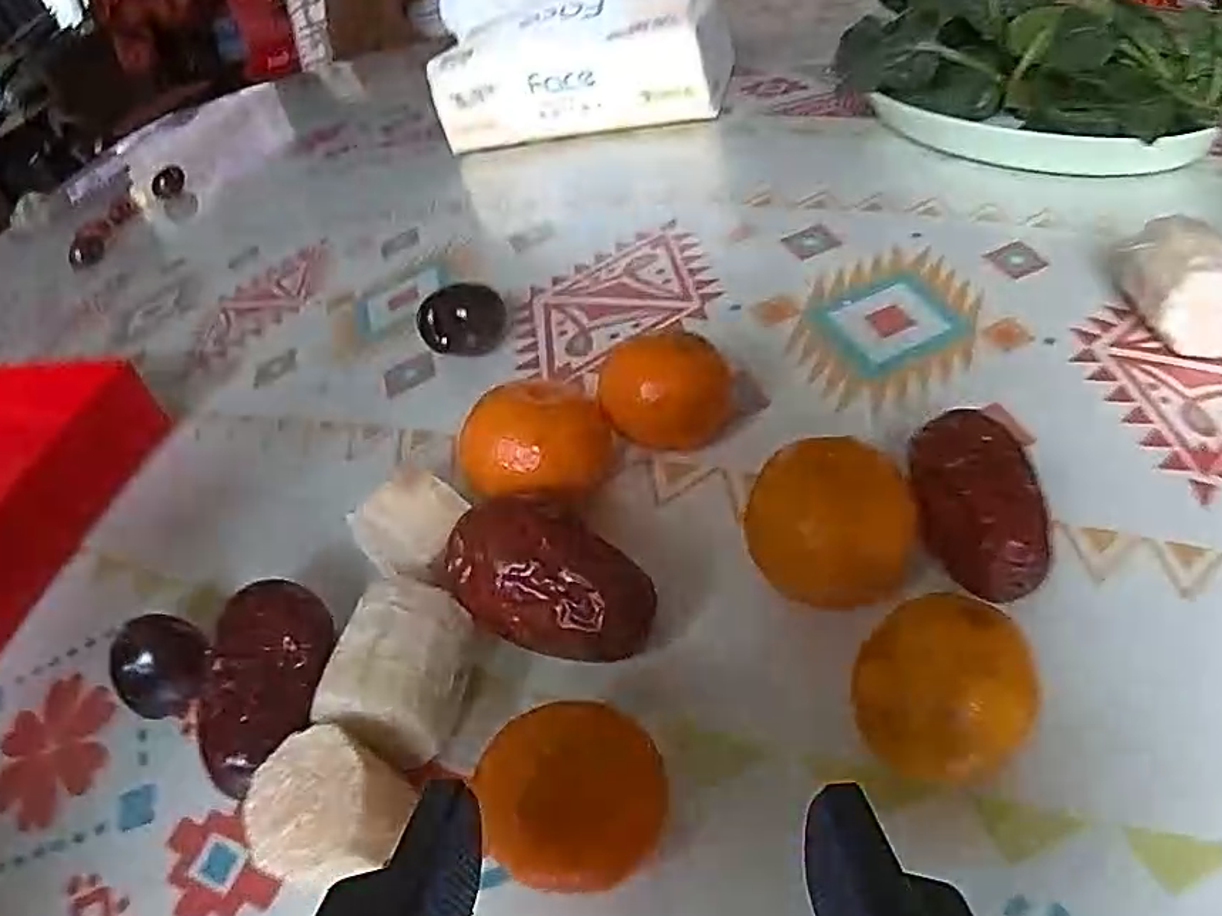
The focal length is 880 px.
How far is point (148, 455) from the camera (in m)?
0.298
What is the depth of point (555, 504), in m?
0.207
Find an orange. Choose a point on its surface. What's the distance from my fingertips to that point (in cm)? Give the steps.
Where the fingertips would meet: at (642, 815), depth ≈ 12.9 cm
Orange: at (566, 784), depth ≈ 14.2 cm
Forward = object depth - fingertip depth = 14.2 - 12.9 = 1.3 cm
Right of the fingertips ≈ -1.2 cm
Down from the fingertips ≈ -0.2 cm
Distance = √(forward² + right² + down²) = √(1.3² + (-1.2)² + (-0.2)²) = 1.8 cm
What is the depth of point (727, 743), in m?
0.170
